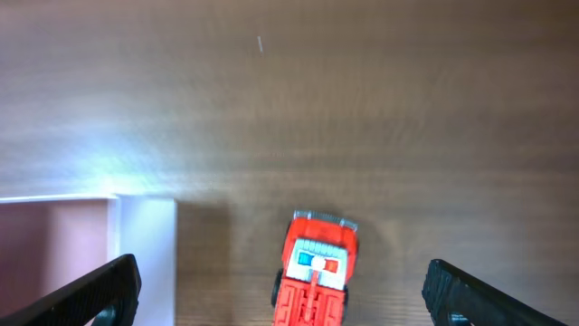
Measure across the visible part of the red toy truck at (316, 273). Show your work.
Physical size ~ 4.7 cm
Opposite edges: (283, 266), (348, 280)
Size in the image = sqrt((348 - 283)**2 + (280 - 266)**2) = 66 px
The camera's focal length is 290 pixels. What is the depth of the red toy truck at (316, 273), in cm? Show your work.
Distance from the camera = focal length * physical size / size in the image = 290 * 4.7 / 66 = 20.7 cm
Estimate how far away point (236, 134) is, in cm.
30.0
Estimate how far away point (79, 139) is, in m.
0.32
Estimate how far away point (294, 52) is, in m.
0.31
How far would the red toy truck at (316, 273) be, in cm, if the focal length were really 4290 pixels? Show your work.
Distance from the camera = focal length * physical size / size in the image = 4290 * 4.7 / 66 = 305.5 cm
